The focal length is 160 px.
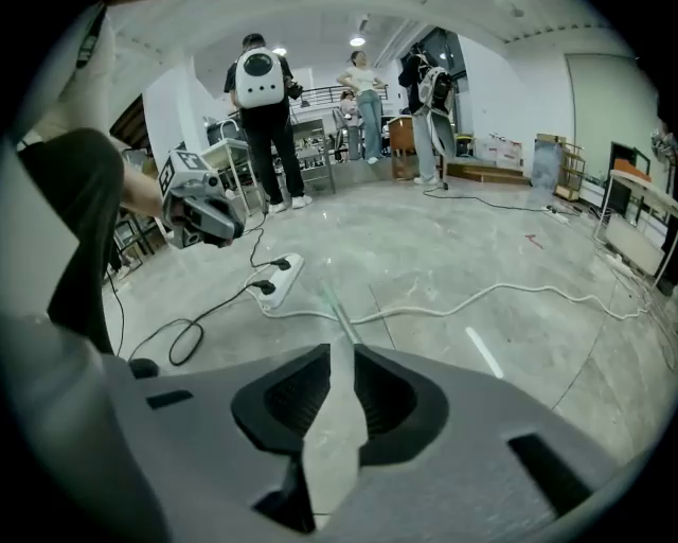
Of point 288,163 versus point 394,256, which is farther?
point 288,163

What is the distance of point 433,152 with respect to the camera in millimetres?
1298

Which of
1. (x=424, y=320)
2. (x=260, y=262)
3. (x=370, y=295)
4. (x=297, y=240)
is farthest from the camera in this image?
(x=297, y=240)

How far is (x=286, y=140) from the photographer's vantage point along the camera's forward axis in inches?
39.77

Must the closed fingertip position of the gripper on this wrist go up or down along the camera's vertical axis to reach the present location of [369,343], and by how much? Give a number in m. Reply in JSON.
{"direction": "down", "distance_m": 0.085}

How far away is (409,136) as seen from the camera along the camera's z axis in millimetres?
1466

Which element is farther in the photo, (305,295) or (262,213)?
(262,213)

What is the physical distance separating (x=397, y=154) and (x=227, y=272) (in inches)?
90.23

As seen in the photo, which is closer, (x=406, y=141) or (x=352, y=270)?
(x=352, y=270)

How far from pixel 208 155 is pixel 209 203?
5.771 feet

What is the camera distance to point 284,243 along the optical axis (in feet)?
2.400

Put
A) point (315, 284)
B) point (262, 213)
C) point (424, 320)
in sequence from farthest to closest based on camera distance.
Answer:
1. point (262, 213)
2. point (315, 284)
3. point (424, 320)

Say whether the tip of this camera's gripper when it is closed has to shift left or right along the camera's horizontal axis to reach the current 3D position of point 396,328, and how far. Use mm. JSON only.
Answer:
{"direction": "right", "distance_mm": 117}

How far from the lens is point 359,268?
46.9 cm

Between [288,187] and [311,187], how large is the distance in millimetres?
876

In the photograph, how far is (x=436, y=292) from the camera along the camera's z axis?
1.117 ft

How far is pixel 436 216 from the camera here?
711mm

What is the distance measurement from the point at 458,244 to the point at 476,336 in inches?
14.46

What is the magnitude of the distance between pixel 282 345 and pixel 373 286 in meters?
0.250

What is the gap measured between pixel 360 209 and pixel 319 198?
724 mm

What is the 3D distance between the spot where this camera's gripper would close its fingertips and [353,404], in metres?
0.173

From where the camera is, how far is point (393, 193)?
125.5 cm

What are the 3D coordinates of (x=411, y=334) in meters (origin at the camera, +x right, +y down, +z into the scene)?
(0.133, 0.125, 0.271)

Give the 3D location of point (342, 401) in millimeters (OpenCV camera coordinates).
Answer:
(4, 200, 199)

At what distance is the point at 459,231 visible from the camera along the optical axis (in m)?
0.557

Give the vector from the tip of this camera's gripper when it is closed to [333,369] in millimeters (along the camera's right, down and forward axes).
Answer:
(-4, 119, 137)

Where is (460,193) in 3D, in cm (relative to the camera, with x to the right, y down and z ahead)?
(99.2, -60.9, 106.8)
